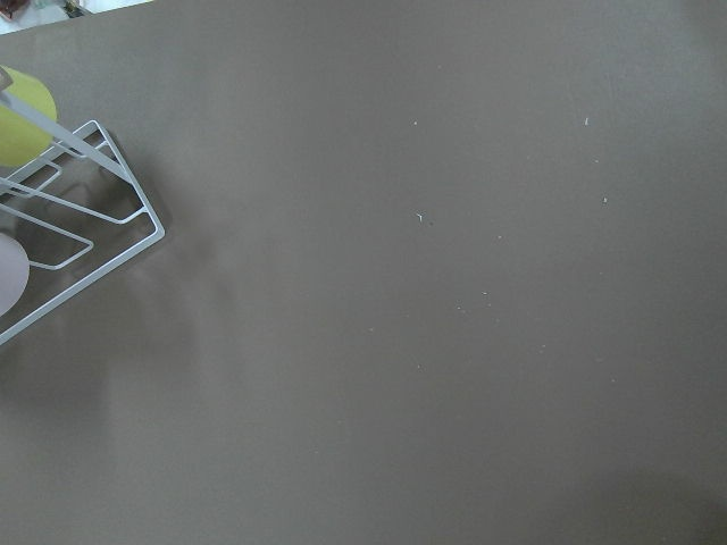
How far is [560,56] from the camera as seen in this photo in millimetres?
466

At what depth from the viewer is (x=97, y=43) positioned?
514 mm

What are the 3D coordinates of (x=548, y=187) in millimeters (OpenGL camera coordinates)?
(156, 74, -448)

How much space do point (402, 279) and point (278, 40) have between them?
25.6 centimetres

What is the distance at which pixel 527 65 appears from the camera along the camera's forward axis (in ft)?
1.534

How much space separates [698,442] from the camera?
0.404 meters

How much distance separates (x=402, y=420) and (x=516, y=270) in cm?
15.5

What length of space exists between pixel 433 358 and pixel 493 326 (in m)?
0.056

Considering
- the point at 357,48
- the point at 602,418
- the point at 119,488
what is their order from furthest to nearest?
the point at 357,48 → the point at 119,488 → the point at 602,418

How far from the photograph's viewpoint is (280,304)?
454mm

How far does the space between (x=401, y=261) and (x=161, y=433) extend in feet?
0.818

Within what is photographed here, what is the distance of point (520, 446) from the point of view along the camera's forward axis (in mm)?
416

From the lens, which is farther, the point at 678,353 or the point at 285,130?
the point at 285,130

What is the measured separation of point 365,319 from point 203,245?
159 millimetres

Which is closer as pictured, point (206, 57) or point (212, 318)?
point (212, 318)

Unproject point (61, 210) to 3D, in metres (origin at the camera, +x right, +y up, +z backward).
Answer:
(-0.279, 0.060, -0.488)

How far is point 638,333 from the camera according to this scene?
42.1cm

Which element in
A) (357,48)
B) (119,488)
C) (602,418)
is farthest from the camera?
(357,48)

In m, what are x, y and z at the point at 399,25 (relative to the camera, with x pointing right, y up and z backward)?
(0.032, 0.230, -0.486)

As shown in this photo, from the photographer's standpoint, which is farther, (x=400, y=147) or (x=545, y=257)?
(x=400, y=147)

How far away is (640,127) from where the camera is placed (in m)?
0.448

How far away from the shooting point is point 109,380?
0.458 metres

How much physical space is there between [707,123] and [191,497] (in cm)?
53.2
